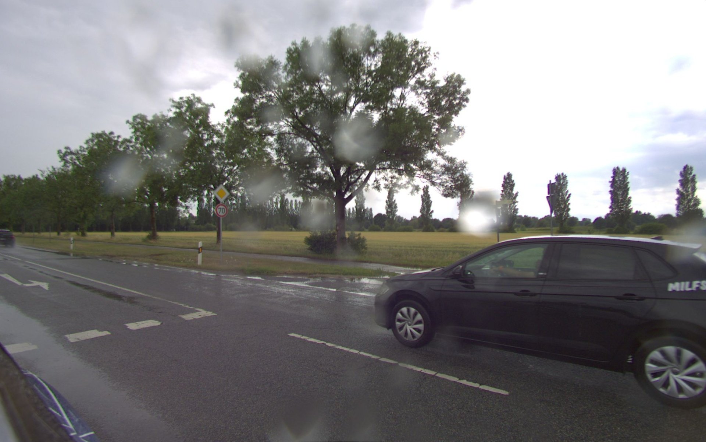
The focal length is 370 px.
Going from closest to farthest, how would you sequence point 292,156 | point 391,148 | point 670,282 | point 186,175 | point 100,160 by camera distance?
point 670,282 < point 391,148 < point 292,156 < point 186,175 < point 100,160

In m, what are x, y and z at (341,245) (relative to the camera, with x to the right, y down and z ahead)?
(-0.36, 1.43, 21.18)

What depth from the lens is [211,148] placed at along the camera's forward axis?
28.0 m

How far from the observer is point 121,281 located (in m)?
10.9

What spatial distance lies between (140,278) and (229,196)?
5.72m

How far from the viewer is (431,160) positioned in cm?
1932

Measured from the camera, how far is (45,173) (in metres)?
54.6

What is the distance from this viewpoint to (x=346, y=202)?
2163 centimetres

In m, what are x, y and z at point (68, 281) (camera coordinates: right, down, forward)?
(-8.20, 1.76, 10.78)

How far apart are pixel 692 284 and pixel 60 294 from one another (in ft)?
36.0

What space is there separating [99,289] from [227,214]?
24.7ft

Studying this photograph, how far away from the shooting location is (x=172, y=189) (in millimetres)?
29979

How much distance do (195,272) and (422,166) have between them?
480 inches

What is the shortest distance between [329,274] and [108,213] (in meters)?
46.9

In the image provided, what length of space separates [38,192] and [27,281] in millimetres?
69292

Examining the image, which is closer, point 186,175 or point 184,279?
point 184,279

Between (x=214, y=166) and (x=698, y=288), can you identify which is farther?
(x=214, y=166)

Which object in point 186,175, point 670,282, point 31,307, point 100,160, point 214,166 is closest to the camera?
point 670,282

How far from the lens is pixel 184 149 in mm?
28816

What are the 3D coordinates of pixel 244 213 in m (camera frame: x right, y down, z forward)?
(-8.67, -0.53, 30.97)

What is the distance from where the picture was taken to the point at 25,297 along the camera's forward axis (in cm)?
802

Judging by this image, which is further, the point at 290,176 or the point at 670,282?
the point at 290,176

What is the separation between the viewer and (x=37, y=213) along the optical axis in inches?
2641
